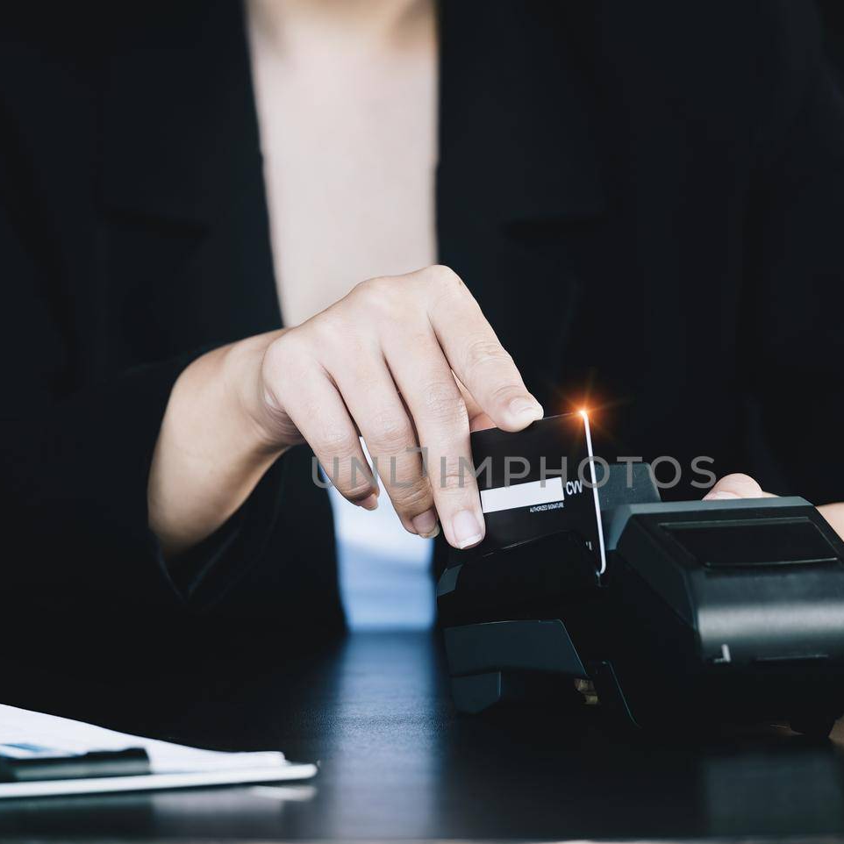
Q: how far the black pos terminal at (x=665, y=615) from the credit card at (x=538, y=484)
A: 8.3 centimeters
Q: Tell me how far into the scene pixel (x=721, y=634) sits, measured from the camera.
A: 63.9 centimeters
Q: Would you say the credit card at (x=538, y=484) sits under 200 centimeters away from the camera?
A: yep
Q: What's the range from the camera to the black pos terminal?
A: 65.4 centimeters
